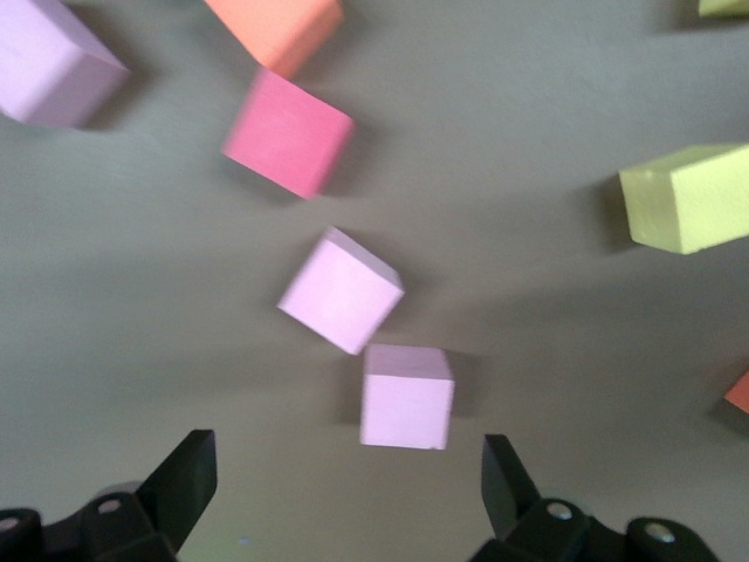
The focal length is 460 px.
To correct an aim that landed on the orange block at x=282, y=32 when the pale pink cube at x=410, y=385 was the target, which way in the image should it move, right or left?
a: left
b: right
Answer: b: right
Which direction, as seen by the camera, would carry the pale pink cube at x=410, y=385 away from the orange block at x=282, y=32 rather than toward it: right or left?
a: right
b: left
Answer: a: right
